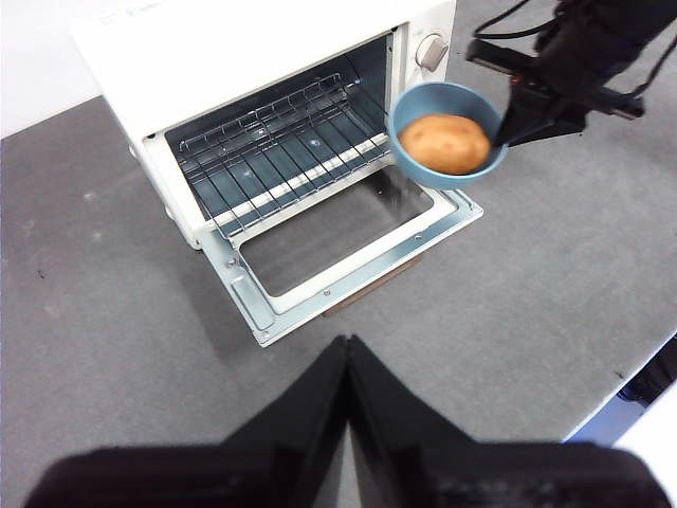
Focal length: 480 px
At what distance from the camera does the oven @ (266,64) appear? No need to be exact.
45 centimeters
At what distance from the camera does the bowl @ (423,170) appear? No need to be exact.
47 centimeters
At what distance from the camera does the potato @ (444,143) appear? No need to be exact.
48 centimeters
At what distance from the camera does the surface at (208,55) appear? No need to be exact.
46 centimeters
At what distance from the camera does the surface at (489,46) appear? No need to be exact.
44 centimeters
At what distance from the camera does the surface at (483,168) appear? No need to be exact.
48 centimeters
